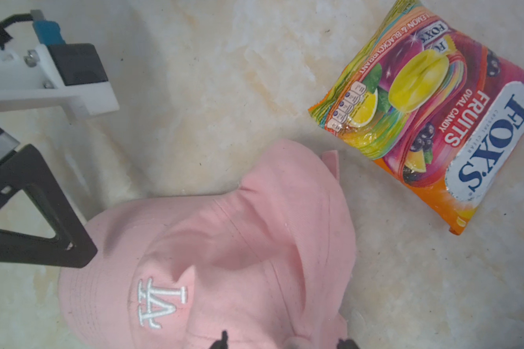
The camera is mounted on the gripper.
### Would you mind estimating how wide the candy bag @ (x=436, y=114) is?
I'd put it at 14.0cm.

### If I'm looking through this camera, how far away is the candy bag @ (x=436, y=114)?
I'd say 20.4cm.

